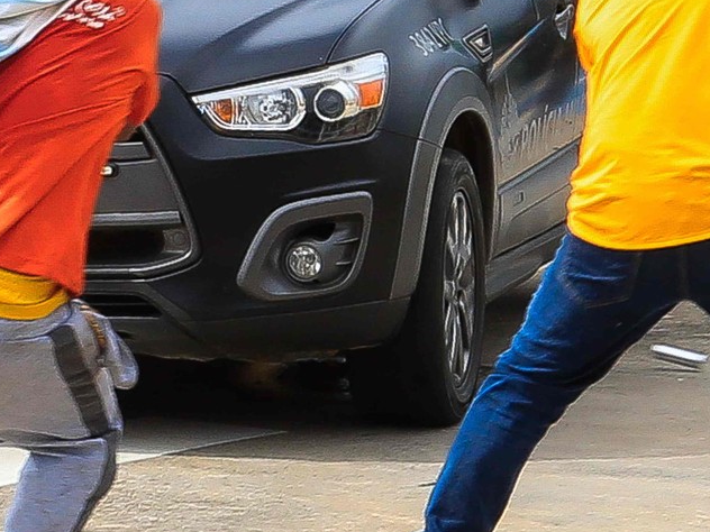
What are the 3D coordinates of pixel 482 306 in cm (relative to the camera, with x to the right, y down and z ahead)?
(34, 11, 732)

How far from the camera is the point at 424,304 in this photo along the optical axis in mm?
6841

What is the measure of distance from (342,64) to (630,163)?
1.74m

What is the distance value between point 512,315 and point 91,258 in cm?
243

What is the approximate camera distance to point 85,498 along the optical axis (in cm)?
485

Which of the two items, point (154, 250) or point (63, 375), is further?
point (154, 250)

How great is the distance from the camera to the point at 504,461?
5.23 metres

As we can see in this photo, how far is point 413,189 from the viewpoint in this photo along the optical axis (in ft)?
22.1

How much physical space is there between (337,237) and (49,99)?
80.9 inches

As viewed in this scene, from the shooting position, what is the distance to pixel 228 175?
21.5 feet

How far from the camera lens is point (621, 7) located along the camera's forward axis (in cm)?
518

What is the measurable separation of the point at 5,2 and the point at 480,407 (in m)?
1.28

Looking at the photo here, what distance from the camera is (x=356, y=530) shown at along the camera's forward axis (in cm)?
599

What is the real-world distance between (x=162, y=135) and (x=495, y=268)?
139 centimetres

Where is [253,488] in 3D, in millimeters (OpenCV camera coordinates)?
(-238, 520, 6349)

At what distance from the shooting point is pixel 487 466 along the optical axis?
522cm

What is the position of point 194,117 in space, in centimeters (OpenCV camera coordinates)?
(-39, -36, 659)

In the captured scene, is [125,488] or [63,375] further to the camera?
[125,488]

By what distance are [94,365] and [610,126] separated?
1.11 metres

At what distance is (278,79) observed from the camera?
21.9 ft
